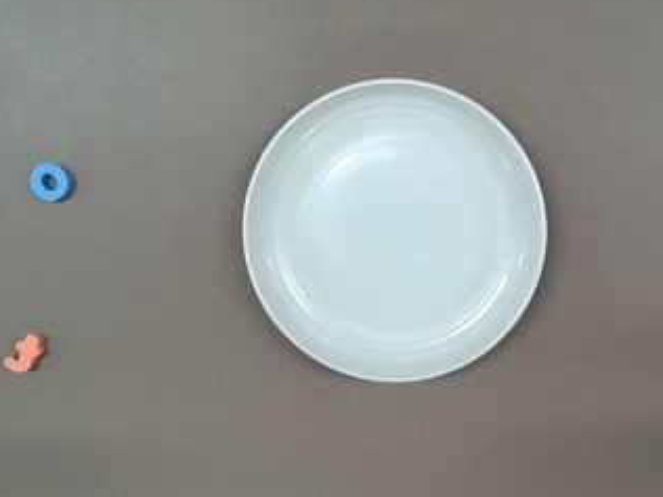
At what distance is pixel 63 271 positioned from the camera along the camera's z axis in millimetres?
586

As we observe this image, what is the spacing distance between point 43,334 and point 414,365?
26.1 cm

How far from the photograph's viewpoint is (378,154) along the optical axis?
0.546m

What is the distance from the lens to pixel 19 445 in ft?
1.985

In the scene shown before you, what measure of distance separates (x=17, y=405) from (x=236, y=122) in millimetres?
256

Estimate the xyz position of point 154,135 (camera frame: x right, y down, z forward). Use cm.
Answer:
(-11.6, -7.5, 56.8)

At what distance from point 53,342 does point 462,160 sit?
31.2cm

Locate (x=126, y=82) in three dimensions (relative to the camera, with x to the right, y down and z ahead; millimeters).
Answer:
(-133, -108, 566)

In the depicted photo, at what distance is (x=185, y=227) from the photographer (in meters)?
0.572

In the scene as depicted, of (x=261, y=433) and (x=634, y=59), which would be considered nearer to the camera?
(x=634, y=59)

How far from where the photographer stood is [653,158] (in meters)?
0.528

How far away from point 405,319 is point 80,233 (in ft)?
0.754

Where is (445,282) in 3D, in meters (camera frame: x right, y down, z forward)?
(0.079, 0.023, 0.550)

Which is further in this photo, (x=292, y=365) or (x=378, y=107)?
(x=292, y=365)

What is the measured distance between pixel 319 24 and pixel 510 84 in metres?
0.131

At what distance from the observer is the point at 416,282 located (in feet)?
1.813

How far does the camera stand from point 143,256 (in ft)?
1.897

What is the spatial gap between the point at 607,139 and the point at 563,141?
30 mm

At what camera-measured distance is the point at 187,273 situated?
576 millimetres

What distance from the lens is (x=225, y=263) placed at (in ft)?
1.876

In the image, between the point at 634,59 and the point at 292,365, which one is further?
the point at 292,365
